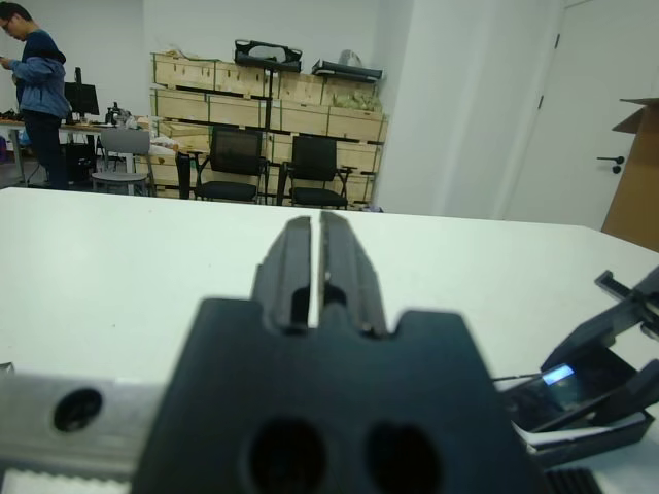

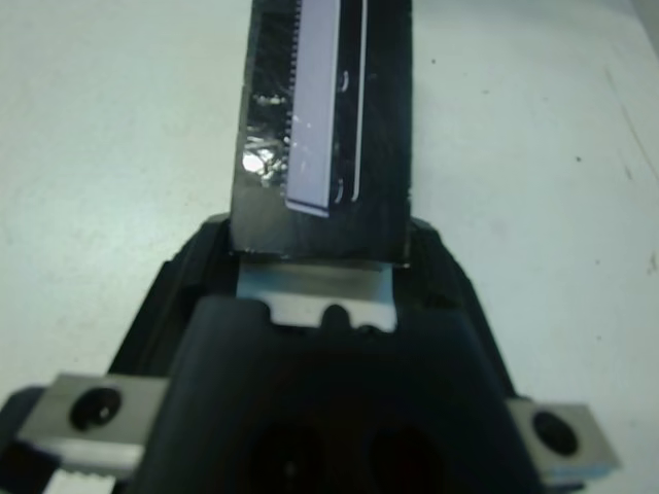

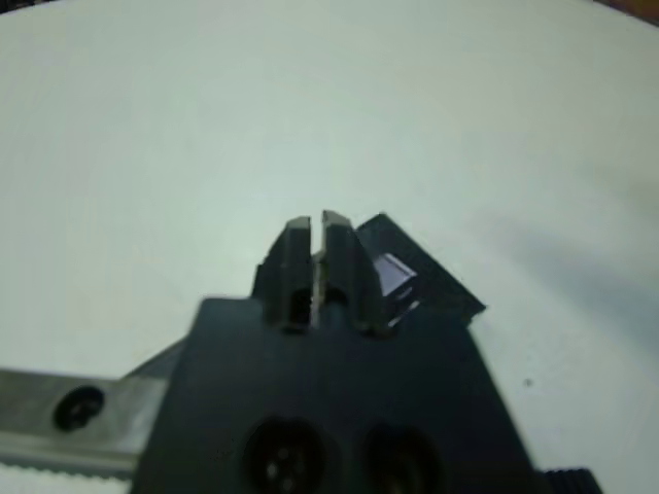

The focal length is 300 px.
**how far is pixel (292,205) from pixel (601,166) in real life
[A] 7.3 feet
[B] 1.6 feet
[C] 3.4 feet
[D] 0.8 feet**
[D] 0.8 feet

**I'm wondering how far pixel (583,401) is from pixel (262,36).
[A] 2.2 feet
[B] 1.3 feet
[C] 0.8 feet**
[B] 1.3 feet

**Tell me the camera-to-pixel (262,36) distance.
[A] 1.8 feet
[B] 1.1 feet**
[B] 1.1 feet

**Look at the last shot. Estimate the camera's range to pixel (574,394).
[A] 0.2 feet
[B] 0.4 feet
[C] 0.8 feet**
[B] 0.4 feet

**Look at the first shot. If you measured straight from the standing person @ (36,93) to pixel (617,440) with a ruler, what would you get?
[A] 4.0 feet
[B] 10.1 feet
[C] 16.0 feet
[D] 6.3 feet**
[B] 10.1 feet

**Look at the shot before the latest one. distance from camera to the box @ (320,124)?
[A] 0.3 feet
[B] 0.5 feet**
[A] 0.3 feet

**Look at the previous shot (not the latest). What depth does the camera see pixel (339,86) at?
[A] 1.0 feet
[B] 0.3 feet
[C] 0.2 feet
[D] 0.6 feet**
[B] 0.3 feet

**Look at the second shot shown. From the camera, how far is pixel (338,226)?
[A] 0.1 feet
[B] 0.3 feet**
[B] 0.3 feet

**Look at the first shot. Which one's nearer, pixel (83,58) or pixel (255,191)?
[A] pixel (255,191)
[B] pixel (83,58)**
[A] pixel (255,191)

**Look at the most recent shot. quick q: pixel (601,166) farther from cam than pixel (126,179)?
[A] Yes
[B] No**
[A] Yes

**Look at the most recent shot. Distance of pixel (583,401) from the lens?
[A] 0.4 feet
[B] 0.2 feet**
[A] 0.4 feet

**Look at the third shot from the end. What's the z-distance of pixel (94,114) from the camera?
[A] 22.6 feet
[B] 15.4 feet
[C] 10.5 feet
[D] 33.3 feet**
[C] 10.5 feet

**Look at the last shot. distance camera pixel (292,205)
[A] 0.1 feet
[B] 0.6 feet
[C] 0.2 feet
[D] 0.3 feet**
[B] 0.6 feet

